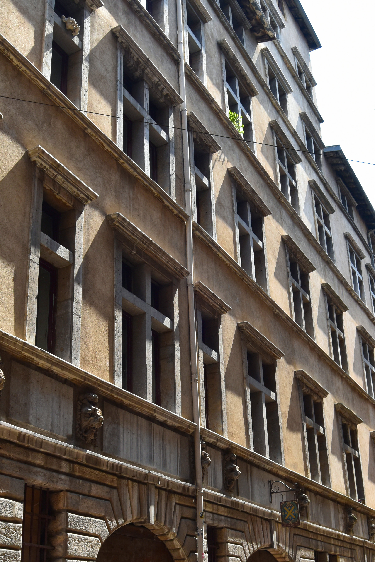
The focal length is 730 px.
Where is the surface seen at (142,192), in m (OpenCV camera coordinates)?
(-0.81, -1.60, 13.44)

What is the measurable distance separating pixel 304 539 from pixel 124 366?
7877 mm

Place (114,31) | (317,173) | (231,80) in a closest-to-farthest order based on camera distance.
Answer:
(114,31) < (231,80) < (317,173)

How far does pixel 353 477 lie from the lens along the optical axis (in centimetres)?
2286

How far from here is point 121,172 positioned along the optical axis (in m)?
12.8

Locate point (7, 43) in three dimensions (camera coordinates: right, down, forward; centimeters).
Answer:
(-246, -324, 1024)

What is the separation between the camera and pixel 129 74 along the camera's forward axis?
14.6 metres

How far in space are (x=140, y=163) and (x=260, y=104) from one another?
975 centimetres

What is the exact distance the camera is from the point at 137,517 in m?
10.6

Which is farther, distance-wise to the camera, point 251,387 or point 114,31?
point 251,387

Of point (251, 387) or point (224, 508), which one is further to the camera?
point (251, 387)

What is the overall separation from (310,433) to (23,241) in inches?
498

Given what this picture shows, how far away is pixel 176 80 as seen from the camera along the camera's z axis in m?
16.2

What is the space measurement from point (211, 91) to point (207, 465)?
9.67 meters

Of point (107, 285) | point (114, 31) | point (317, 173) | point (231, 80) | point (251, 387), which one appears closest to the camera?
point (107, 285)

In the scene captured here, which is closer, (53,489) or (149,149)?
(53,489)

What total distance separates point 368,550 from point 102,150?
52.4 ft

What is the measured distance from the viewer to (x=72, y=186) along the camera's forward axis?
435 inches

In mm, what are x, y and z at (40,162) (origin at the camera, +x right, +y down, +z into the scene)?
(-2063, -1654, 10426)

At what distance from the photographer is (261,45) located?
79.6ft

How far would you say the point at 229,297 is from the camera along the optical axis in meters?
16.2

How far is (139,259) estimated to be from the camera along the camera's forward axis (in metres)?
12.8

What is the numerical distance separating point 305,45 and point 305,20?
3.60 ft
